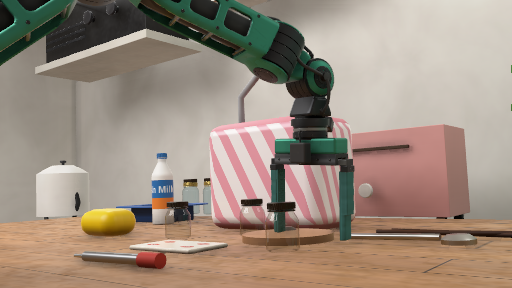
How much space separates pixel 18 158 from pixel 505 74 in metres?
2.98

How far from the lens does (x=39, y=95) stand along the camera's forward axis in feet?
11.47

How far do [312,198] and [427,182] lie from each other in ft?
1.59

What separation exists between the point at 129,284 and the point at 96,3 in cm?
43.1

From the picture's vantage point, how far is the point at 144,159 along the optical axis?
125.55 inches

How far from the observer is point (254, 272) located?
624 mm

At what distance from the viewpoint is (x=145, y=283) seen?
58.0cm

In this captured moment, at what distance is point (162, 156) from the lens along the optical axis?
1.52m

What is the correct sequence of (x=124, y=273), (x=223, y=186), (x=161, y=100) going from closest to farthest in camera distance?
1. (x=124, y=273)
2. (x=223, y=186)
3. (x=161, y=100)

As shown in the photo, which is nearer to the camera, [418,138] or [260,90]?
[418,138]

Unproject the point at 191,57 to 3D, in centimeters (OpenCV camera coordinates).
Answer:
(-38.8, -52.0, 295.5)

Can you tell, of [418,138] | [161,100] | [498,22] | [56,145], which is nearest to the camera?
[418,138]

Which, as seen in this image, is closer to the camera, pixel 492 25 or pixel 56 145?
pixel 492 25

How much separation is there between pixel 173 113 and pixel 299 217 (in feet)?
6.77

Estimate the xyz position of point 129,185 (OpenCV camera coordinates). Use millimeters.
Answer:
(-843, 277, 3274)

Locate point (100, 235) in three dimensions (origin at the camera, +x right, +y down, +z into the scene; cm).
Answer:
(-37.3, 21.9, 117.7)

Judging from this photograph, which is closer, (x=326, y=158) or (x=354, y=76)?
(x=326, y=158)

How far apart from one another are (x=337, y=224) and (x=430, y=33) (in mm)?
1251

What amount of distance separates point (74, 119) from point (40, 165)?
1.438 feet

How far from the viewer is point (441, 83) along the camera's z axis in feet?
6.65

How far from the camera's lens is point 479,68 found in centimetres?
193.9

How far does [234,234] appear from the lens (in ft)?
3.67

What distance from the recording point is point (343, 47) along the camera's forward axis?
231.8cm
